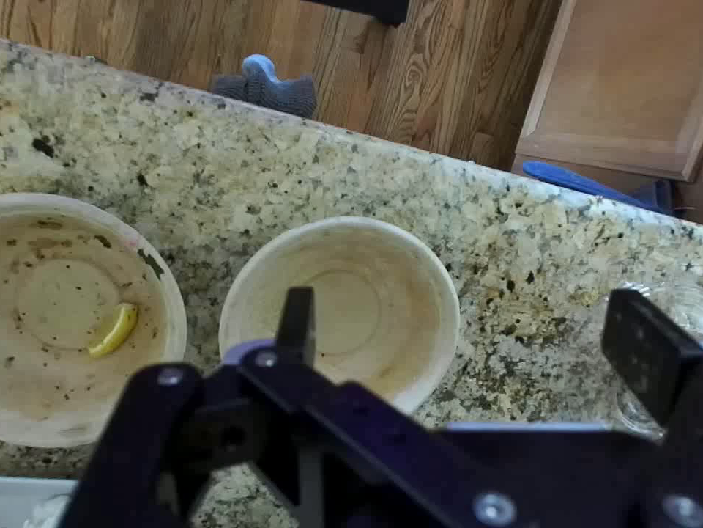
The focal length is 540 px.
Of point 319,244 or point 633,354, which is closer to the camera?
point 633,354

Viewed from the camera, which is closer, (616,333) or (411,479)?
(411,479)

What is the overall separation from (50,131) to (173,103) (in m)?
0.10

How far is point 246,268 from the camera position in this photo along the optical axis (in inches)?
16.89

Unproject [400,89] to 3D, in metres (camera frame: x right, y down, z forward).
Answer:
(0.132, -0.464, 1.429)

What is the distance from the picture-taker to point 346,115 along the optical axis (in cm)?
142.0

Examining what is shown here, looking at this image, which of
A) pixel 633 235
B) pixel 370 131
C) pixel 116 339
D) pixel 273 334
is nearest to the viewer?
pixel 116 339

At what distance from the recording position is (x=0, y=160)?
43.5 centimetres

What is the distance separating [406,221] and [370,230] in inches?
2.83

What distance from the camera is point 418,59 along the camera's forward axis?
1.42m

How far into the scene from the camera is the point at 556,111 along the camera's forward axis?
124.0cm

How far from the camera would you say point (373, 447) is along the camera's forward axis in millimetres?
82

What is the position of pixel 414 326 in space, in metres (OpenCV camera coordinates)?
(0.061, 0.061, 0.517)

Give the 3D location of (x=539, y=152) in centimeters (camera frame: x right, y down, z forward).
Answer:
(44.5, -26.5, 126.4)

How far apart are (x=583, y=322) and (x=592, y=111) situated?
68.5cm

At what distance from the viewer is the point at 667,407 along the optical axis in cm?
12.9

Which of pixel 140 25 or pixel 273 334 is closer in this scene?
pixel 273 334

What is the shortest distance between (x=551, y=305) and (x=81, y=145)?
1.522 ft

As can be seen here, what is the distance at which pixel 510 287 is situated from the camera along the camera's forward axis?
0.54 m

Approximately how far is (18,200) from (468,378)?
43.3 cm

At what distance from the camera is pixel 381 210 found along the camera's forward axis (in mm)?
499

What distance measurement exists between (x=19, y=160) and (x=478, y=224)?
15.79 inches

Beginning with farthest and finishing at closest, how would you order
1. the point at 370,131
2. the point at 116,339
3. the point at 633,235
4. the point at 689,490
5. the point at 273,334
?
the point at 370,131, the point at 633,235, the point at 273,334, the point at 116,339, the point at 689,490
